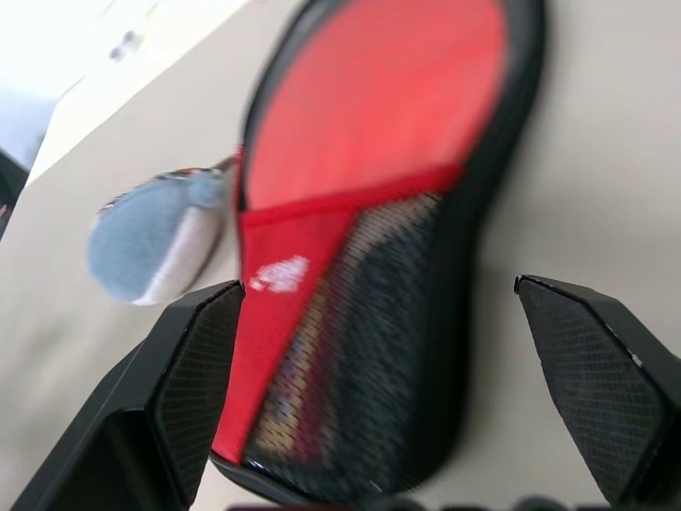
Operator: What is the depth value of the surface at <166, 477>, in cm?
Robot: 6.4 centimeters
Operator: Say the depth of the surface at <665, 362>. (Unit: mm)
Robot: 64 millimeters
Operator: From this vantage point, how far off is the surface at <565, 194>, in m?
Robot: 0.149 meters
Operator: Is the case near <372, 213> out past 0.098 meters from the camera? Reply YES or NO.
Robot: YES
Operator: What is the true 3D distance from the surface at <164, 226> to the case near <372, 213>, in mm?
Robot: 143 millimeters
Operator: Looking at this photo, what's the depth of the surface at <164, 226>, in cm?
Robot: 24.5 centimeters
